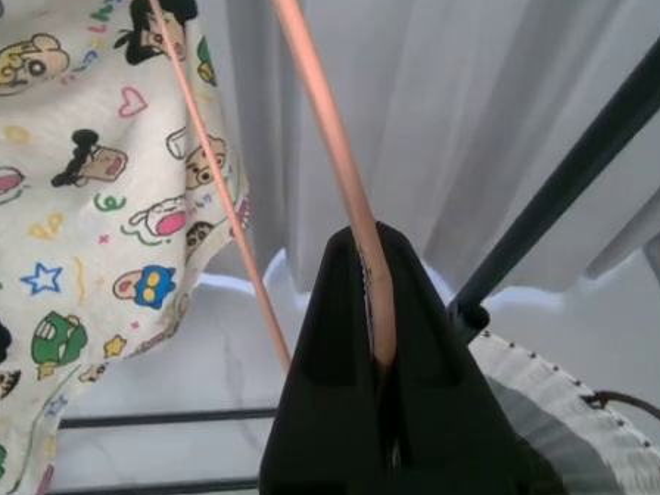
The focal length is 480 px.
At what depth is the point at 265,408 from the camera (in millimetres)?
1068

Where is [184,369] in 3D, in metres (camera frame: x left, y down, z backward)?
(0.338, 0.282, -1.088)

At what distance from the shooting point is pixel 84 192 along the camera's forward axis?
340 millimetres

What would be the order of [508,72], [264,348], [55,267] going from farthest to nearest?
[264,348] > [508,72] > [55,267]

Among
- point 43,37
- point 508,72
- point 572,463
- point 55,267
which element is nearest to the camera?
point 43,37

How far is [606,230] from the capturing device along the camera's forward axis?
108.8cm

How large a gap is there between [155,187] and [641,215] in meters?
1.154

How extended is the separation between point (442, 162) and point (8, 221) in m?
0.661

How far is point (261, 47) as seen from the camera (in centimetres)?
64.7

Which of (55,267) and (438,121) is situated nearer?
(55,267)

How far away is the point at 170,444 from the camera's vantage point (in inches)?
39.84

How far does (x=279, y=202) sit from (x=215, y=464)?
0.580 m

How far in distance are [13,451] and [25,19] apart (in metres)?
0.366

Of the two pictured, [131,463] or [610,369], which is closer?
[131,463]

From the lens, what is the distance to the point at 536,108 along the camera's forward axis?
749 millimetres

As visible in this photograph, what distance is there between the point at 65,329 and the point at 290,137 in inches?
19.55

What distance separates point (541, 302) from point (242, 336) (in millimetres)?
790

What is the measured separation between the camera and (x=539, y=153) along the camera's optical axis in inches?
32.38

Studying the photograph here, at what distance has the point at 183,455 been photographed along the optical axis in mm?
1005

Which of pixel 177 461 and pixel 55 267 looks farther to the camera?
pixel 177 461

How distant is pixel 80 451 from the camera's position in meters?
0.983

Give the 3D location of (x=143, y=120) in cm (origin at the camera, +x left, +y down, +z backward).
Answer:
(13.7, -9.3, -34.2)

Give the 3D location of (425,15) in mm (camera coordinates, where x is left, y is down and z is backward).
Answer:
(-119, -293, -594)
